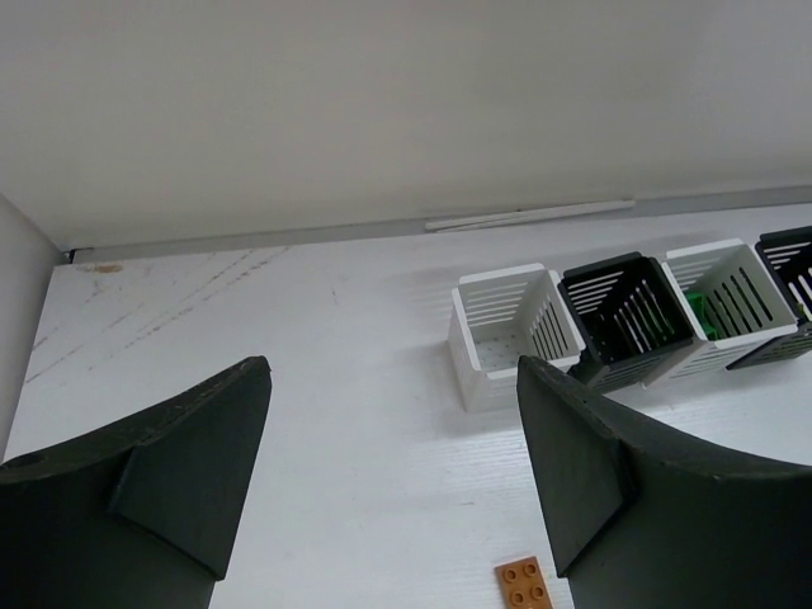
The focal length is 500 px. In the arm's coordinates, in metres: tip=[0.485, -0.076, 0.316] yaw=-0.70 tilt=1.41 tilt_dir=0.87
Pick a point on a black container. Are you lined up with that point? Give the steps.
Black container: pixel (622, 301)
Going straight down, the gripper lands at: (401, 511)
Gap right in the picture ≈ 0.197 m
Gap up in the picture ≈ 0.165 m
Picture right, in the arm's axes = (cos(yaw), sin(yaw)) = (cos(-0.70), sin(-0.70)) = (0.765, -0.644)
Picture up, in the arm's axes = (-sin(yaw), cos(yaw)) = (0.644, 0.765)
Move = gap right × picture right + gap up × picture up = 0.197 × (0.765, -0.644) + 0.165 × (0.644, 0.765) = (0.257, -0.001) m
Target = tip + move = (0.485, -0.076) + (0.257, -0.001) = (0.742, -0.077) m
Length of the move = √(0.257² + (-0.001)²) = 0.257 m
Lined up (within 0.02 m)? 0.257 ≥ 0.02, so no
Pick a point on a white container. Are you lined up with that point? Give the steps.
White container: pixel (509, 314)
Going straight down, the gripper lands at: (401, 511)
Gap right in the picture ≈ 0.098 m
Gap up in the picture ≈ 0.161 m
Picture right, in the arm's axes = (cos(yaw), sin(yaw)) = (cos(-0.70), sin(-0.70)) = (0.765, -0.644)
Picture up, in the arm's axes = (-sin(yaw), cos(yaw)) = (0.644, 0.765)
Move = gap right × picture right + gap up × picture up = 0.098 × (0.765, -0.644) + 0.161 × (0.644, 0.765) = (0.179, 0.060) m
Target = tip + move = (0.485, -0.076) + (0.179, 0.060) = (0.664, -0.016) m
Length of the move = √(0.179² + 0.060²) = 0.189 m
Lined up (within 0.02 m)? 0.189 ≥ 0.02, so no
